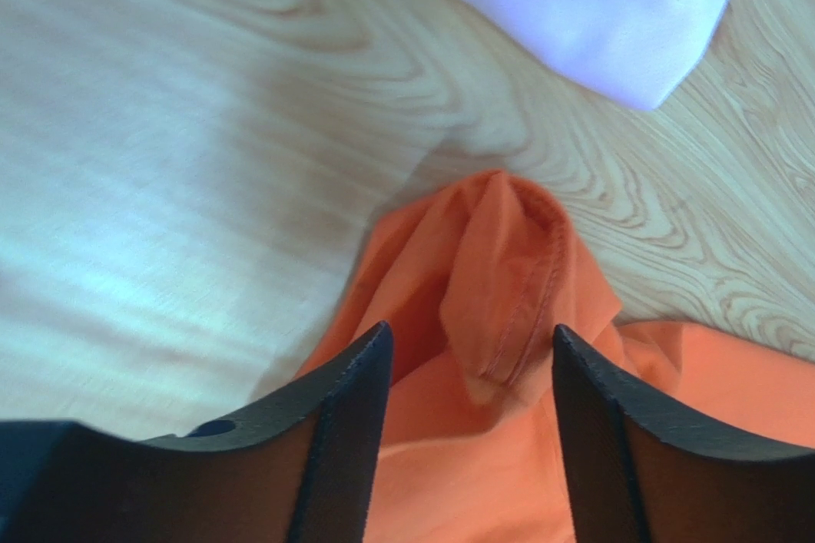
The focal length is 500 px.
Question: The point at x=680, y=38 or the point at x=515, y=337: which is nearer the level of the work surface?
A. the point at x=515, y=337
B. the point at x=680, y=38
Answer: B.

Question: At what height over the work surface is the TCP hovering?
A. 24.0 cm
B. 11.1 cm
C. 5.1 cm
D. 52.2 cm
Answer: C.

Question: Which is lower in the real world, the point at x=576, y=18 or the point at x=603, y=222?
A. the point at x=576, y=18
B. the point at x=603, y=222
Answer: B.

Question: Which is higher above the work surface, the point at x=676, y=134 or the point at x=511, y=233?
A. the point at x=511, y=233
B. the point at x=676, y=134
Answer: A.

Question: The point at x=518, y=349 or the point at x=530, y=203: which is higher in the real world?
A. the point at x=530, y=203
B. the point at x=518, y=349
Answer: B.

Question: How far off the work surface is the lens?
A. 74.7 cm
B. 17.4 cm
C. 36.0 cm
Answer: B.

